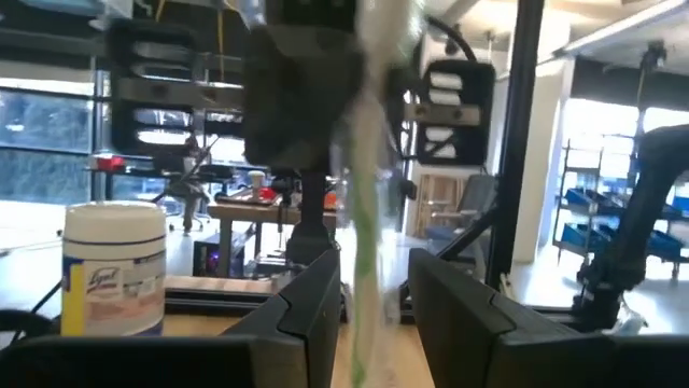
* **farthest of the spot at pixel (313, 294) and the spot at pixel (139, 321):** the spot at pixel (139, 321)
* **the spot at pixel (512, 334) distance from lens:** 0.06 m
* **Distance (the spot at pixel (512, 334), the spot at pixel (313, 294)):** 0.04 m
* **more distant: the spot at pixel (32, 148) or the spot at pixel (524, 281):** the spot at pixel (32, 148)
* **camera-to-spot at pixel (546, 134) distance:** 4.09 m
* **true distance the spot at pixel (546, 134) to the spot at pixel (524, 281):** 1.76 m
